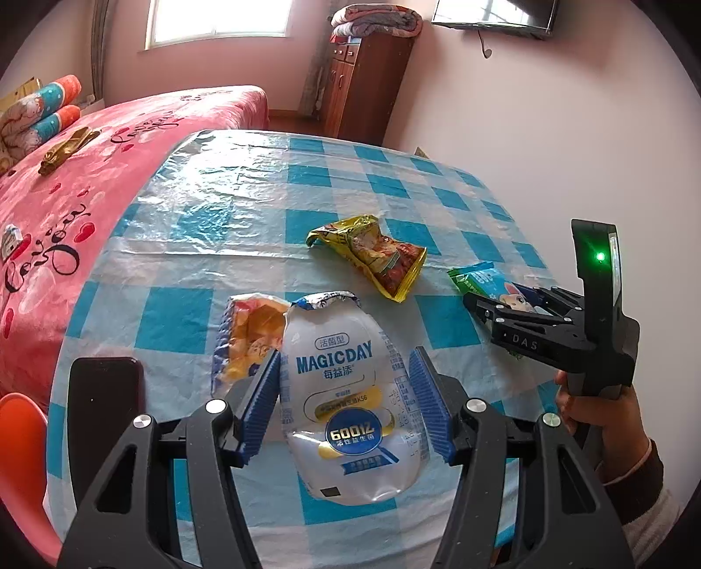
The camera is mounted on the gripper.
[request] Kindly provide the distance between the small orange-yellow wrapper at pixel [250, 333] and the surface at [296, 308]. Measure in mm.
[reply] 66 mm.
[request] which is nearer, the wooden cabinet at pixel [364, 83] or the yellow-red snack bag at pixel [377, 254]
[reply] The yellow-red snack bag.
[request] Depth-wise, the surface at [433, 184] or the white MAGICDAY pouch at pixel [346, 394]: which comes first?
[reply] The white MAGICDAY pouch at pixel [346, 394].
